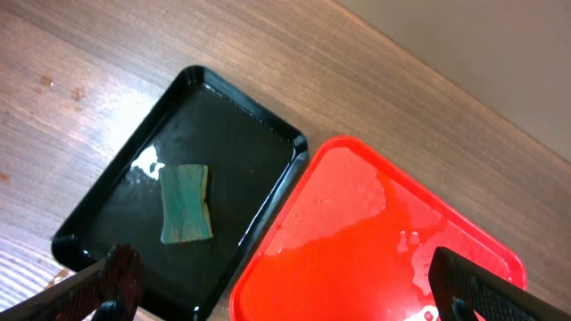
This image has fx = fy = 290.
the green sponge measured width (millimetres): 47
camera range to the green sponge (millimetres): 341
the green sponge span (millimetres): 90
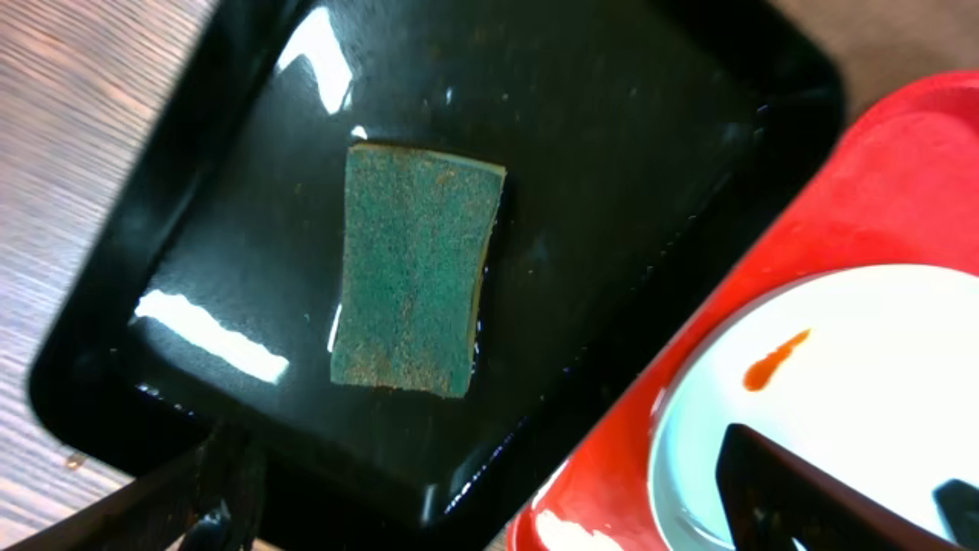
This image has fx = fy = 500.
camera range to the black tray at <650, 109> (millimetres): 197
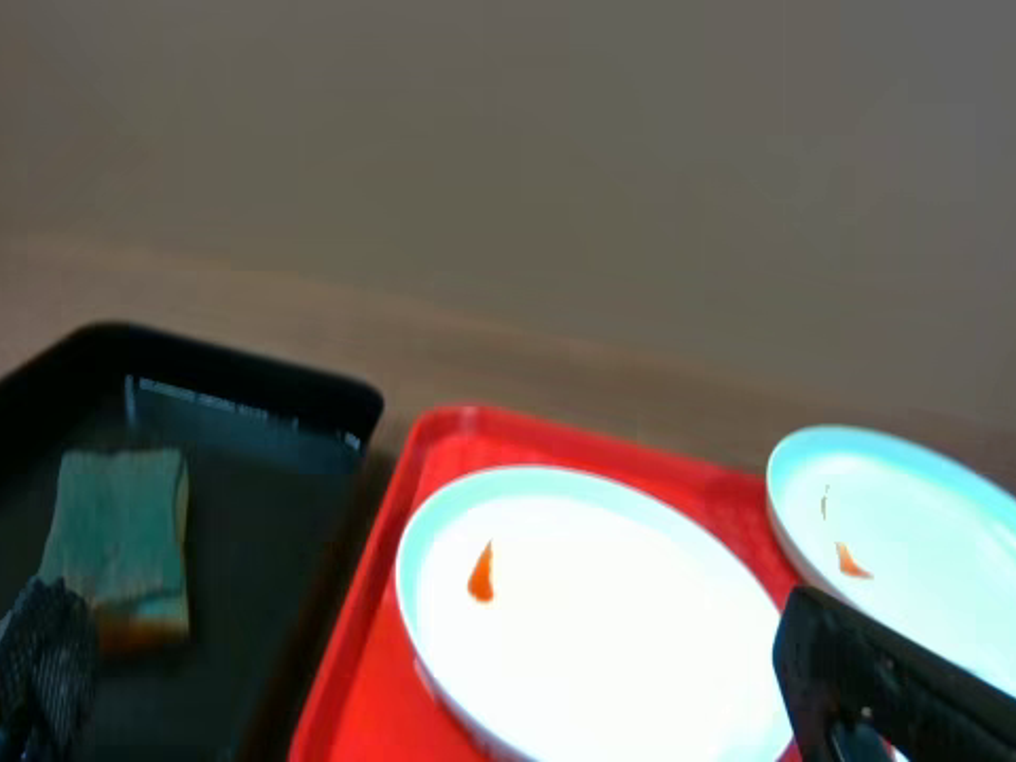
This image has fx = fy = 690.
camera range to the plate at <606, 665> (millimetres): 305
